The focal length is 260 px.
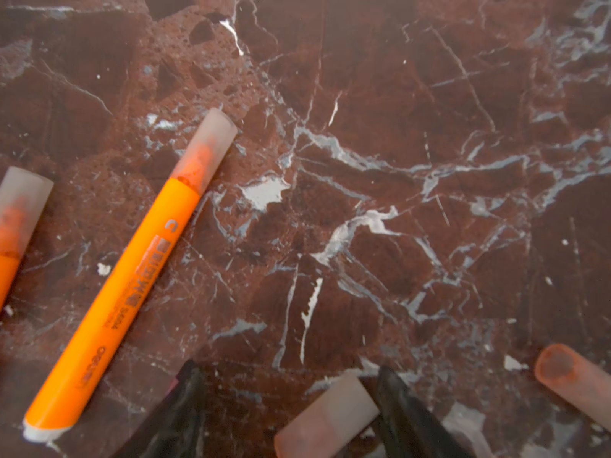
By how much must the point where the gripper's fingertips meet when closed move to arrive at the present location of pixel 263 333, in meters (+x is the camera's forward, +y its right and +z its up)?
(0.010, -0.009, 0.011)

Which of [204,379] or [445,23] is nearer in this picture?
[204,379]

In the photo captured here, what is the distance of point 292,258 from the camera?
4.42 inches

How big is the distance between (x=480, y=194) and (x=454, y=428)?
91 mm

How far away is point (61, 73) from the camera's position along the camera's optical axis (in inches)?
5.26

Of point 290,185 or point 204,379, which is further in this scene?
point 290,185

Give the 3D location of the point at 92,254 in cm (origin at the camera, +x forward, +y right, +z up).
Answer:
(10.9, -9.5, -1.1)

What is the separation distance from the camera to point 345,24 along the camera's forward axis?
0.147m

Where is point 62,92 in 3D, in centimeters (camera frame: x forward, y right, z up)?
(13.0, -13.2, 6.9)

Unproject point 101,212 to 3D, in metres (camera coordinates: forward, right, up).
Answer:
(0.114, -0.096, 0.007)

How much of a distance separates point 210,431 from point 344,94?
0.500 feet

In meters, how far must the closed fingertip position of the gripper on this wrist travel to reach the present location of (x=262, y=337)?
0.017

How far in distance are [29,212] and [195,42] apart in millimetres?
115

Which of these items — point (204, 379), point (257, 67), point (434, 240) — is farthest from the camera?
point (257, 67)

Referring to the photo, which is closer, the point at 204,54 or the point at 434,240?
the point at 434,240

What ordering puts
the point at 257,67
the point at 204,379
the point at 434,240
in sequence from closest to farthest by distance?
the point at 204,379, the point at 434,240, the point at 257,67

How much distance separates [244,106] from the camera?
13.1 cm

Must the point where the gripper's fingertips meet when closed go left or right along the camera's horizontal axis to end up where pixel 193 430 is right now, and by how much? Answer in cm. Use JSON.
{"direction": "left", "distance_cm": 2.8}

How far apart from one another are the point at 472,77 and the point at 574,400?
5.37 inches

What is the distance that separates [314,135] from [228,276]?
0.075m

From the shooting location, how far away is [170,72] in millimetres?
136

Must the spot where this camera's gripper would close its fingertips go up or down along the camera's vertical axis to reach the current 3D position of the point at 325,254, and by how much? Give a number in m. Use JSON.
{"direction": "up", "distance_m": 0.041}

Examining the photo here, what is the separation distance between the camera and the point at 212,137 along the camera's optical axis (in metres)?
0.112

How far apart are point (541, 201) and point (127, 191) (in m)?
0.190

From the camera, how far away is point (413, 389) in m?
0.101

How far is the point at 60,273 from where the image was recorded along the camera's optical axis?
0.347 ft

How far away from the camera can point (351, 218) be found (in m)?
0.118
